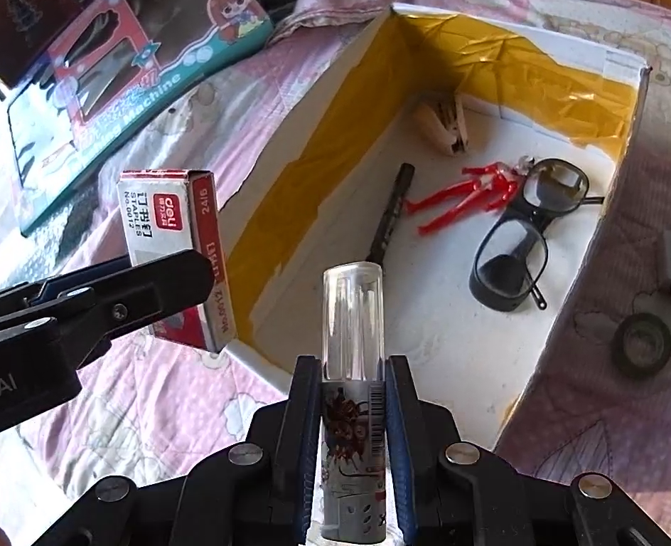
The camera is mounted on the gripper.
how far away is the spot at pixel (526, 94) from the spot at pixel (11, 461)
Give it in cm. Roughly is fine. around 75 cm
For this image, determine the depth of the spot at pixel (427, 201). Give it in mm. around 371 mm
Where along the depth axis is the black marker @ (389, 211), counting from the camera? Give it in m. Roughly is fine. around 0.37 m
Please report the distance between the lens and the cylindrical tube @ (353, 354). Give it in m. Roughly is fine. around 0.12 m
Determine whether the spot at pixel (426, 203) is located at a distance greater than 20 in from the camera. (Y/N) N
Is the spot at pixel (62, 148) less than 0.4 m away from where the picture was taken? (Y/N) N
